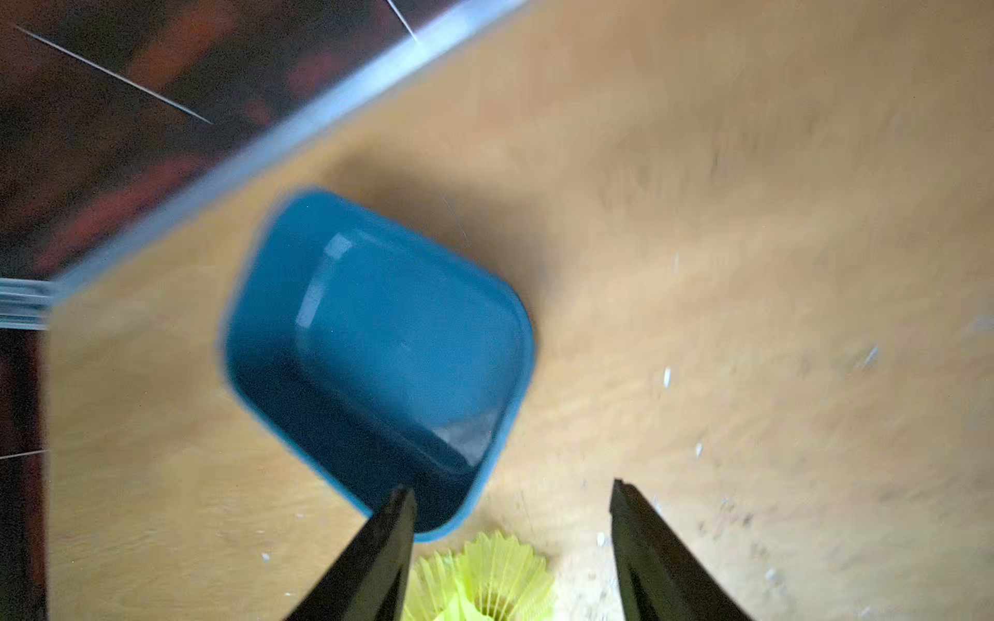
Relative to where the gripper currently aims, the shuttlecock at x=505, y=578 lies 0 in to the right and 7 in down.
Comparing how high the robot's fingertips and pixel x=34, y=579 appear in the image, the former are higher.
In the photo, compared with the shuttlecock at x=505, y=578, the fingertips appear higher.
